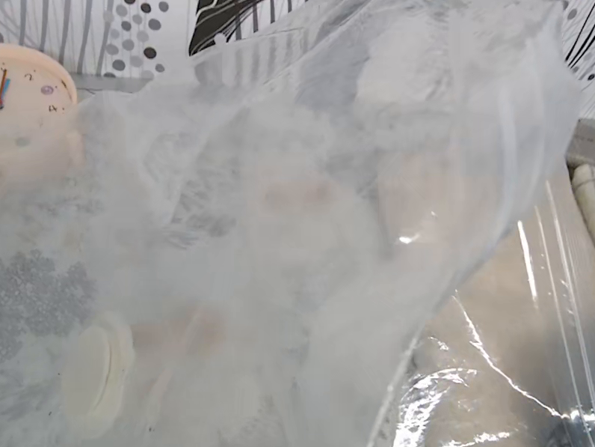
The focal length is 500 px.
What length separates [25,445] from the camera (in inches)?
13.16

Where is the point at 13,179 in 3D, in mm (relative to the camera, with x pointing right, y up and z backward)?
(-227, 33, -415)

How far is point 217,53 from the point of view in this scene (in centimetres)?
52.1

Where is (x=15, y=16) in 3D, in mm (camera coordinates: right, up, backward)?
(-260, 179, -475)

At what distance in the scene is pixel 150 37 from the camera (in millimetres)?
512

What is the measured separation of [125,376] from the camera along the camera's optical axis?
370 mm

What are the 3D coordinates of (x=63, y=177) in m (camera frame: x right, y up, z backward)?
(-0.200, 0.037, -0.441)

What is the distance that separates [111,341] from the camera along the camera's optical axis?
38.1 cm

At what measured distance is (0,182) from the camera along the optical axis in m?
0.406

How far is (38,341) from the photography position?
369 mm

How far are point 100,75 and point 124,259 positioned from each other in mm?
216

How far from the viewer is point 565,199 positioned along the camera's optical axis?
1.623ft

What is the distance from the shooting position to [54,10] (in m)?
0.476
